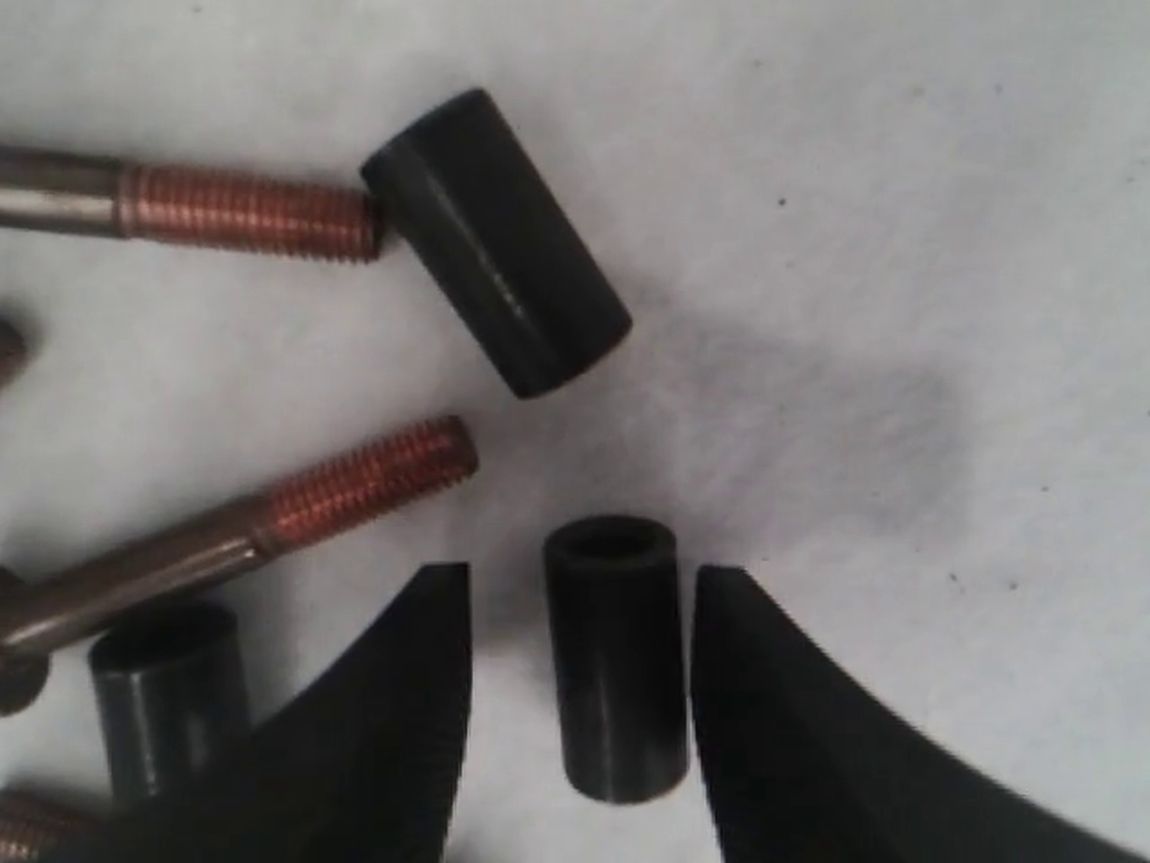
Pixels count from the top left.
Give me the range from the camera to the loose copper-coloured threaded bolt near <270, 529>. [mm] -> About 112 mm.
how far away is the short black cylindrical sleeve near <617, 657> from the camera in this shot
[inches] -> About 4.3 in.
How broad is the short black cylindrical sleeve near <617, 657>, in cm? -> About 1.7 cm.
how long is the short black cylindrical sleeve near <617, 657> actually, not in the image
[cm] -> About 3.6 cm.
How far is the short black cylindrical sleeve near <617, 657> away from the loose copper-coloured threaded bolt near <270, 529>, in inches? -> About 1.8 in.
